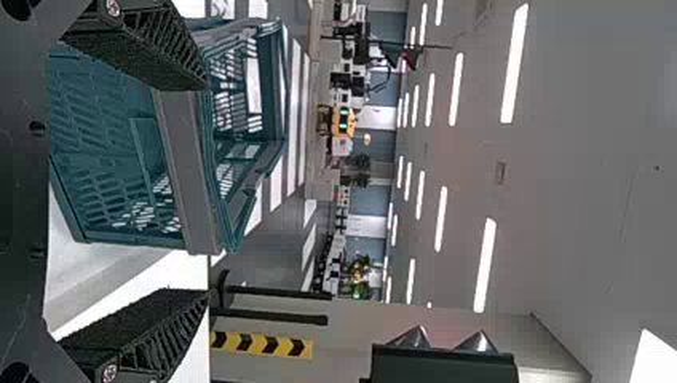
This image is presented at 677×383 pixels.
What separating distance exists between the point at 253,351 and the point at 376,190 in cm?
848.9

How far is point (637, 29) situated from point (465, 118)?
3419 mm

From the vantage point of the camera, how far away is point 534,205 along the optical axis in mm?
3232

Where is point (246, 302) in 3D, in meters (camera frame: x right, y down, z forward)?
(-0.815, 0.999, 3.062)

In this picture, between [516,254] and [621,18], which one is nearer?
[621,18]

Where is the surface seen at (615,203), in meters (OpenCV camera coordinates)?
(1.789, 0.088, 2.216)

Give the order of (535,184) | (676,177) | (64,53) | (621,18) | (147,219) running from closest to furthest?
1. (64,53)
2. (147,219)
3. (676,177)
4. (621,18)
5. (535,184)

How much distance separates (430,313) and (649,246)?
1.66 meters

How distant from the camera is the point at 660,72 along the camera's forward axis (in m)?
1.95

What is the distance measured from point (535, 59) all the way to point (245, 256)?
343.4 cm

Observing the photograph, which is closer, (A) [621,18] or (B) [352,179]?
(A) [621,18]

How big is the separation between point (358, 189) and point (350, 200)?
16.94 inches

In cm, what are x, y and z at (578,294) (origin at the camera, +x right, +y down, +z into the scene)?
(174.8, 76.3, 249.8)

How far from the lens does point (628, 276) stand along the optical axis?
6.775 feet

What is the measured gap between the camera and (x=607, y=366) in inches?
85.58

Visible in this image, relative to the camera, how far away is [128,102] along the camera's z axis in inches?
11.21

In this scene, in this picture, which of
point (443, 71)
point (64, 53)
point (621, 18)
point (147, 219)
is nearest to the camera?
point (64, 53)

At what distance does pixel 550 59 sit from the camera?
3.13 meters

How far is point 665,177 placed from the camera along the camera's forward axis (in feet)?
6.13

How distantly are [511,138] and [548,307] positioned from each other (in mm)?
1836

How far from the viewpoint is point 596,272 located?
7.653ft

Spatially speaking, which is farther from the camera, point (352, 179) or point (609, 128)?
point (352, 179)

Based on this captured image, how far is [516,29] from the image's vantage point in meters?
3.78
